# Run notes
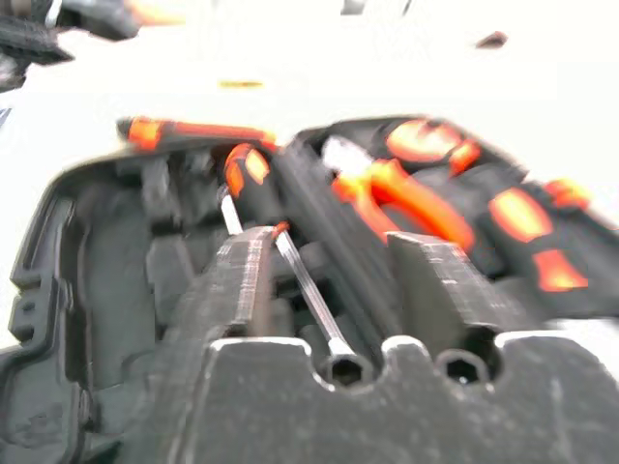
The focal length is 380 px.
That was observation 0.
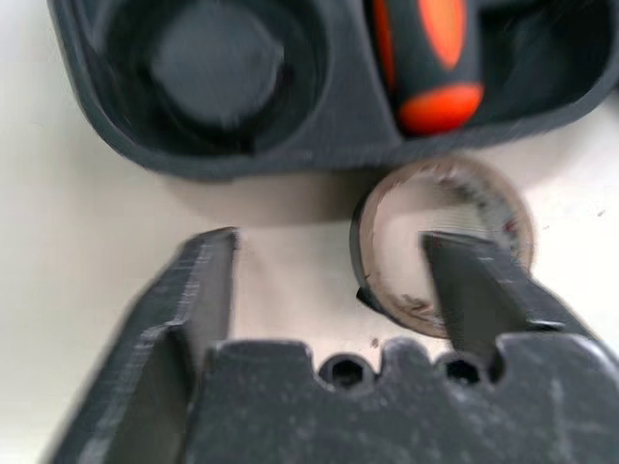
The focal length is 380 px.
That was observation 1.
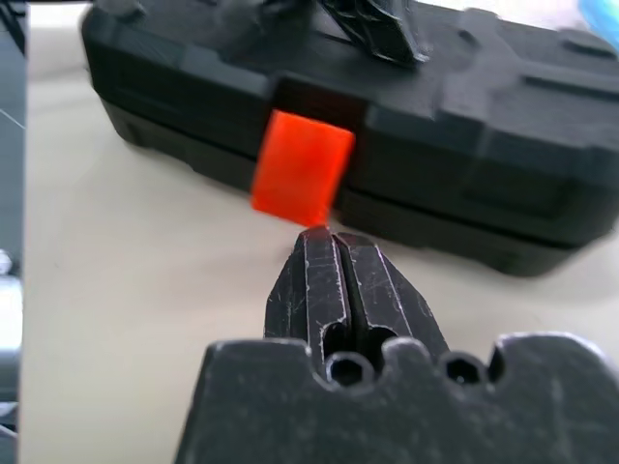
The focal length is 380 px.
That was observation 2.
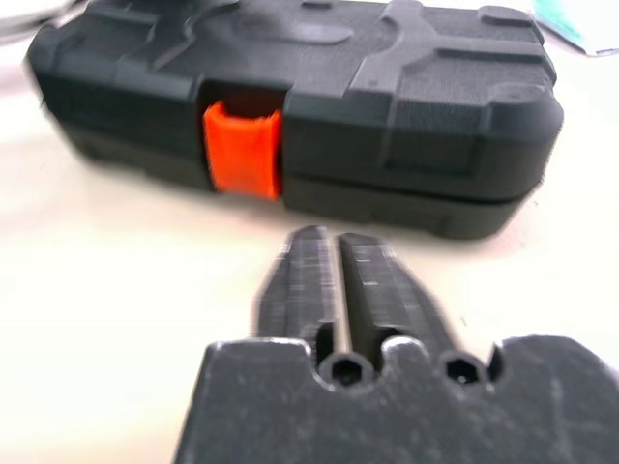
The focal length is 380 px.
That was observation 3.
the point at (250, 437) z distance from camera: 4.1cm
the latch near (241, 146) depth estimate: 14.5cm
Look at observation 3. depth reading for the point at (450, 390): 4.6cm
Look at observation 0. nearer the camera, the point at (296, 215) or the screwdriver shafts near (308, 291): the screwdriver shafts near (308, 291)
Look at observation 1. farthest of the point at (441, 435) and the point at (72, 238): the point at (72, 238)
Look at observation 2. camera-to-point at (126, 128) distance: 18.5cm
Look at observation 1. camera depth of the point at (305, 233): 11.8cm
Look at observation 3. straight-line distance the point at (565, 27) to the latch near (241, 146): 35.0cm
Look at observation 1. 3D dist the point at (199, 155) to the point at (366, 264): 5.3cm
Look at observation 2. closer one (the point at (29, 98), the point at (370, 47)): the point at (370, 47)
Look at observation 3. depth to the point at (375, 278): 7.4cm
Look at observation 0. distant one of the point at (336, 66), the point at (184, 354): the point at (336, 66)
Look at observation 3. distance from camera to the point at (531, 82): 14.3cm
